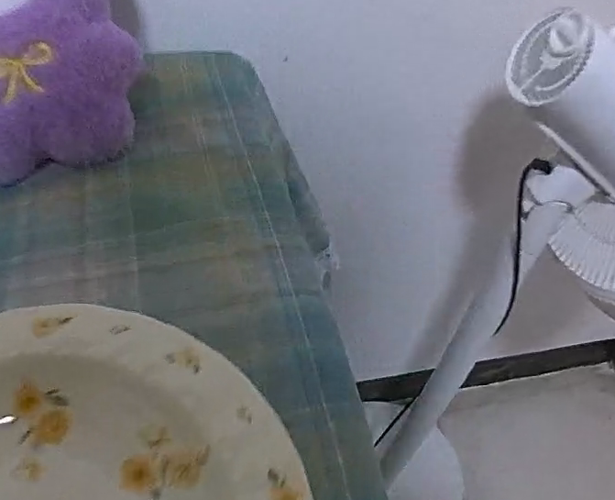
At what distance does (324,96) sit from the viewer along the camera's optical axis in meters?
0.537

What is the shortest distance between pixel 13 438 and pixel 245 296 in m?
0.127

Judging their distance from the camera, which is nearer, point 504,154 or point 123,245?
point 123,245

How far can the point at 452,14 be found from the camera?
49.9 centimetres

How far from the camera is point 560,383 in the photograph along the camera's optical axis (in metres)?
1.107

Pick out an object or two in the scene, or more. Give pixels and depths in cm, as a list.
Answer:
- purple plush rabbit (27, 40): 29.4 cm

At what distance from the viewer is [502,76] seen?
56.2 centimetres

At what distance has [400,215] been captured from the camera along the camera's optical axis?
678mm

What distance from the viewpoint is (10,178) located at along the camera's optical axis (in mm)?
324

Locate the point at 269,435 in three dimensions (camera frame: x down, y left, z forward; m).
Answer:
(0.064, 0.012, 0.189)

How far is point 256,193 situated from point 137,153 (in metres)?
0.087

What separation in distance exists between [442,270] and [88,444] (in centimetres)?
63.8

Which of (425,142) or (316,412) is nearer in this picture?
(316,412)

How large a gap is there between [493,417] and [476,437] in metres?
0.060

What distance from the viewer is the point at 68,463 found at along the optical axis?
197 mm

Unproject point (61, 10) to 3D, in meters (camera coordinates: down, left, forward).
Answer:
(-0.155, 0.139, 0.303)

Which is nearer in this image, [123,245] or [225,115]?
[123,245]

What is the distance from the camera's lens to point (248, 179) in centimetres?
33.5
